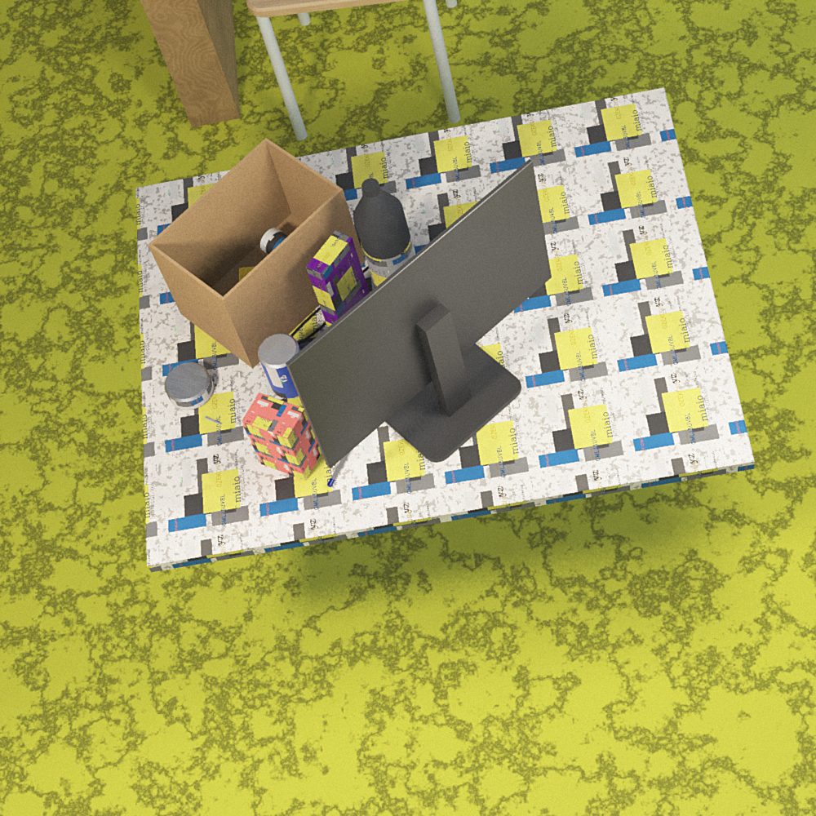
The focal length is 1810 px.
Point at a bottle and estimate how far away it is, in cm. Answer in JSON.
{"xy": [382, 231], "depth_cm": 312.8}
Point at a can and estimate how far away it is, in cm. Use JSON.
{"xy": [188, 386], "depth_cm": 326.9}
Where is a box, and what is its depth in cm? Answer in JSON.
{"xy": [337, 277], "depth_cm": 320.0}
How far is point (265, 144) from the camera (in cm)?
330.2
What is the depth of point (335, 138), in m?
4.43
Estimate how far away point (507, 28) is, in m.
4.52
